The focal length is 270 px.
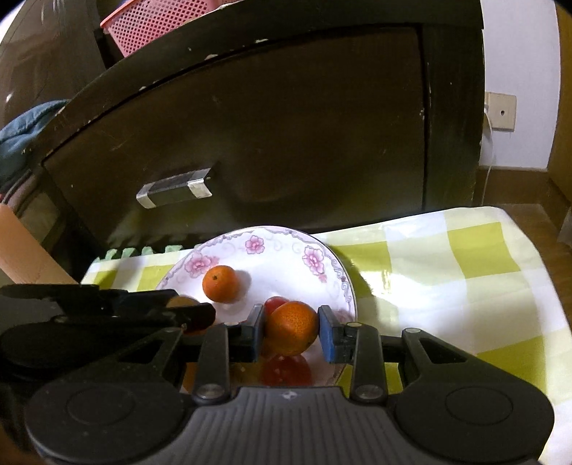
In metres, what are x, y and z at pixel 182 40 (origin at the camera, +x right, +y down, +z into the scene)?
(-0.076, -0.143, 0.152)

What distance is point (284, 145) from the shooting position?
8.22 inches

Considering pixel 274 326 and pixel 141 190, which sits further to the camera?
pixel 141 190

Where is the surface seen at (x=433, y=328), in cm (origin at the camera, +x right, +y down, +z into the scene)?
(10.7, 6.8, 16.5)

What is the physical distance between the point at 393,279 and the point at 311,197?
10.0cm

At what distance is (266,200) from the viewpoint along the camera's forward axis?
0.25m

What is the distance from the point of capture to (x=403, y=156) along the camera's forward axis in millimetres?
195

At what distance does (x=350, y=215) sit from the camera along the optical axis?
24.7cm

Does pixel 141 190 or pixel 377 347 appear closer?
pixel 377 347

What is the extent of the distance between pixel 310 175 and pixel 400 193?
0.08 metres

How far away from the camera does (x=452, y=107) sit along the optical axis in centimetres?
15.4

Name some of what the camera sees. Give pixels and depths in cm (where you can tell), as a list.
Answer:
- pink basket (156, 22)
- checked cloth (449, 265): 19.0 cm
- loose mandarin (221, 283): 22.3 cm
- orange mandarin (292, 329): 12.7 cm

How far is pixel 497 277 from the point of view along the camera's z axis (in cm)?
16.2

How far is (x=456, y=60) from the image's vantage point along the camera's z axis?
0.13m

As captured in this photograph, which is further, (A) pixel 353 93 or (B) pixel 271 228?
(B) pixel 271 228

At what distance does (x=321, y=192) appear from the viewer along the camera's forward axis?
23.5cm

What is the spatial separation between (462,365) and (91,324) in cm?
14.2
